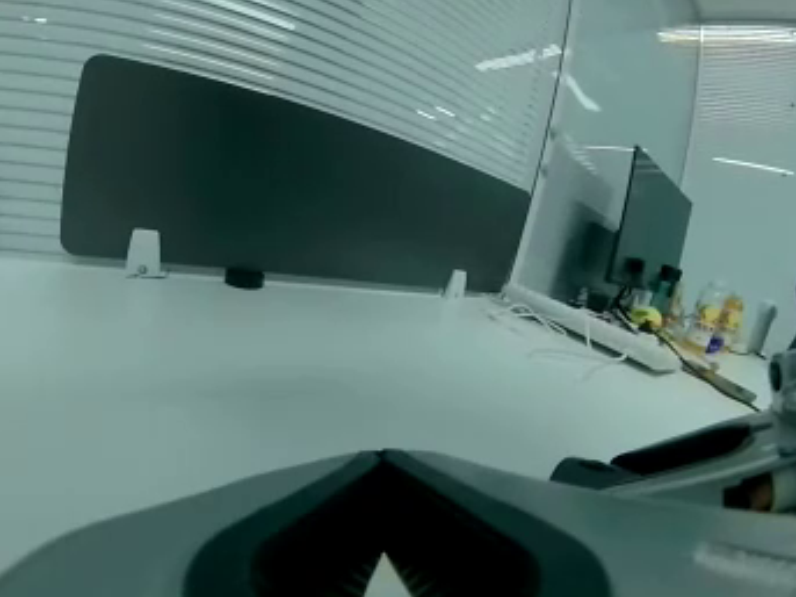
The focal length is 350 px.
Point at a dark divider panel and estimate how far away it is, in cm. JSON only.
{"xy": [295, 198], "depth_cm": 46.5}
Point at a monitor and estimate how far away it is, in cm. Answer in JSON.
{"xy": [641, 219], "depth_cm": 78.6}
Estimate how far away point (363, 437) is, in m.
0.22
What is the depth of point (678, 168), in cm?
124.0
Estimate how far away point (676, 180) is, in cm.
125.3
